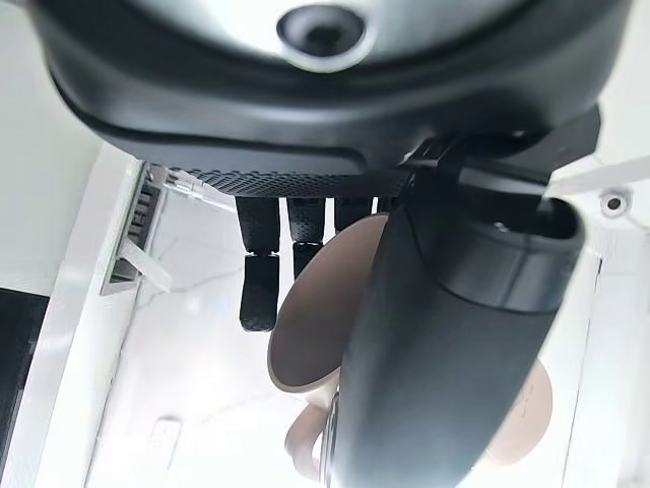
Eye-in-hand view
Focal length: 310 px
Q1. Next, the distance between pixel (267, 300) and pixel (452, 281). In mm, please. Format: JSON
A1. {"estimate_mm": 115}

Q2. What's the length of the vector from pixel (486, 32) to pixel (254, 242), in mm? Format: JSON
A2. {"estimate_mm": 137}

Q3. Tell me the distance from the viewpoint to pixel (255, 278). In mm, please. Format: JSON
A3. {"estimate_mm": 160}

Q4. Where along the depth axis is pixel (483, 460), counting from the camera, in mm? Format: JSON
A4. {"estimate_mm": 86}

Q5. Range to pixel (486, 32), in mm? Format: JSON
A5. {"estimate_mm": 42}

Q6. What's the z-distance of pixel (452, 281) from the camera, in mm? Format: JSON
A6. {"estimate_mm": 56}

